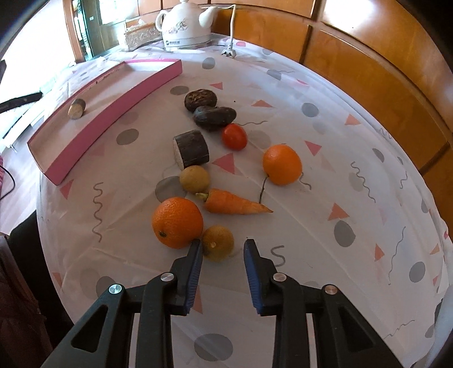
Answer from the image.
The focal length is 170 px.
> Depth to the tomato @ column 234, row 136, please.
About 0.176 metres.
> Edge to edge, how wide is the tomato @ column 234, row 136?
About 0.028 metres.
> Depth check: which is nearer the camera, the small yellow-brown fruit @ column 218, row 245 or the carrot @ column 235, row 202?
The small yellow-brown fruit.
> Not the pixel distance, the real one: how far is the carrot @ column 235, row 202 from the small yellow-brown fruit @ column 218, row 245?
About 0.042 metres.
